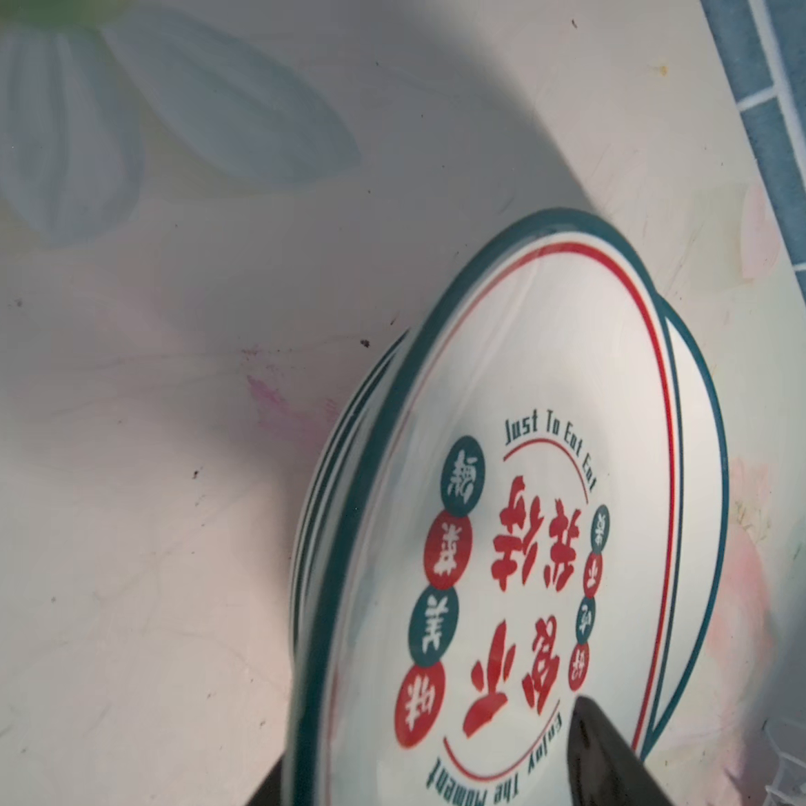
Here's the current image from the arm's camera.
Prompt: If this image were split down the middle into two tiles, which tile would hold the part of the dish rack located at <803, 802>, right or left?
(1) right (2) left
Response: (1)

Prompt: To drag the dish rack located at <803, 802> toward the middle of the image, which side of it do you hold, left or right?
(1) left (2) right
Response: (1)

